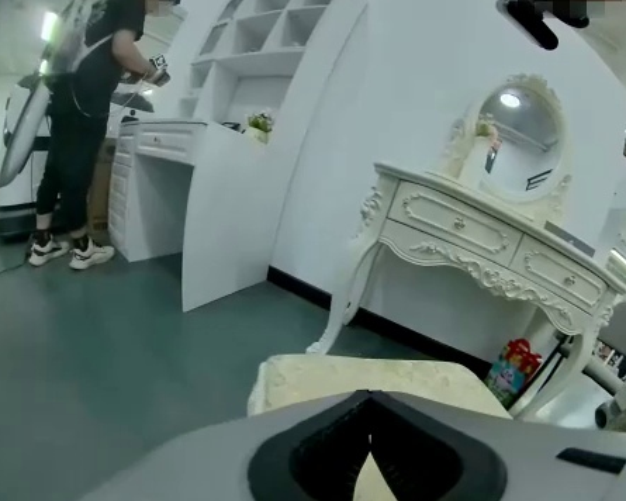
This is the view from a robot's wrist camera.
Which of point (425, 379) and point (374, 296) is the camera farther from?
point (374, 296)
Please tell me whether the colourful bag at (518, 366) or the white carved dressing table at (509, 234) is farther from the camera.
the colourful bag
For the log: distance between the colourful bag at (518, 366) and the white carved dressing table at (509, 234)?
27 inches
Depth-wise, which is further back, point (401, 306) or point (405, 362)?
point (401, 306)
